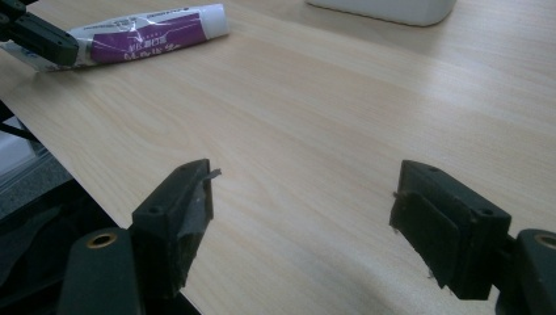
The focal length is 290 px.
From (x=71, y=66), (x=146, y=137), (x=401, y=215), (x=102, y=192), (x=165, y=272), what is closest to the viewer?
(x=165, y=272)

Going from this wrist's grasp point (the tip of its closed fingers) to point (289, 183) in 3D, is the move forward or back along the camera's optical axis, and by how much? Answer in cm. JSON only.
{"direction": "forward", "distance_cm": 5.6}

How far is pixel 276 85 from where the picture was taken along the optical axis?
0.739 feet

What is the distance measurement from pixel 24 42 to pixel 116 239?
0.875 ft

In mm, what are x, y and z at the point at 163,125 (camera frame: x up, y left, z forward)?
(24, 85, 212)

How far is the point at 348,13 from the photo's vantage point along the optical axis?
28.1 centimetres

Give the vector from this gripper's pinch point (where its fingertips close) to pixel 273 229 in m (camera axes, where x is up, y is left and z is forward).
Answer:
(-0.032, 0.011, 0.040)

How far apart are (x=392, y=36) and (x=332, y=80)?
0.08 m

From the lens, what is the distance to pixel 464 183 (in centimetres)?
15.5

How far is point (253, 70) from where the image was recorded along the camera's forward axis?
0.24 metres

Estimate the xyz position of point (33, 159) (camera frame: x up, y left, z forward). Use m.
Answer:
(-0.007, 0.800, 0.927)

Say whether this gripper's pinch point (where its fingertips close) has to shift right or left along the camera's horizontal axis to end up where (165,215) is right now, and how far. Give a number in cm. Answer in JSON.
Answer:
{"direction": "left", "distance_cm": 3.4}

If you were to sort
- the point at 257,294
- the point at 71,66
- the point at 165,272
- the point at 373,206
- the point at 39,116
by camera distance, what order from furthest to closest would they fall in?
1. the point at 71,66
2. the point at 39,116
3. the point at 373,206
4. the point at 257,294
5. the point at 165,272

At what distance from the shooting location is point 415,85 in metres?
0.21

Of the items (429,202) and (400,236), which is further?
(400,236)

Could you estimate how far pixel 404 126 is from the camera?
0.604 ft

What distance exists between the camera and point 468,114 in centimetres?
18.4

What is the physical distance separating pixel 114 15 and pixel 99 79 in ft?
0.44

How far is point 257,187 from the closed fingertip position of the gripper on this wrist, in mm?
62

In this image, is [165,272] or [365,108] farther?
[365,108]

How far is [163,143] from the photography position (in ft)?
0.66

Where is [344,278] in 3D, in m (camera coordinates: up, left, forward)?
(-0.057, -0.031, 0.132)

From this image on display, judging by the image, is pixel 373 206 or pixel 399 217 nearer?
pixel 399 217

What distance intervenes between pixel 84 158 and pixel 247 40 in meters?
0.17

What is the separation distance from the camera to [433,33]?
0.24 m

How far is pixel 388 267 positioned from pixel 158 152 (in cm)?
15.8

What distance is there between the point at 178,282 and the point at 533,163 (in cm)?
18.9
